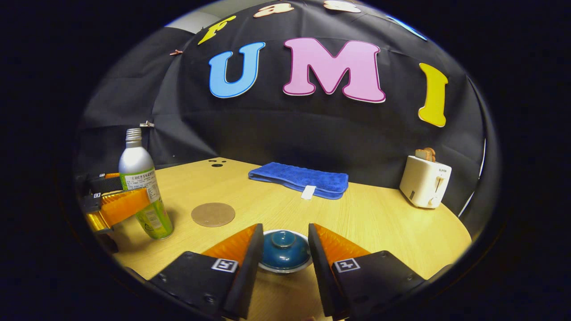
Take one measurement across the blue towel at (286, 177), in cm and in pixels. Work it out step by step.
Physical size ≈ 34.2 cm
Edge pixels: (249, 172), (347, 187)
Apparent size = √((347 - 249)² + (187 - 172)²) = 99 px
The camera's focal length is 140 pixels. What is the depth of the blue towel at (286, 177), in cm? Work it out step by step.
Distance from the camera = focal length · physical size / apparent size = 140 · 34.2 / 99 = 48.4 cm
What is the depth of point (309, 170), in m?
0.58
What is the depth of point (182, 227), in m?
0.19
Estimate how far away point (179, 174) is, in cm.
46.0
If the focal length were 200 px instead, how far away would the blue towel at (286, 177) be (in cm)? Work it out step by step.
Distance from the camera = focal length · physical size / apparent size = 200 · 34.2 / 99 = 69.1 cm
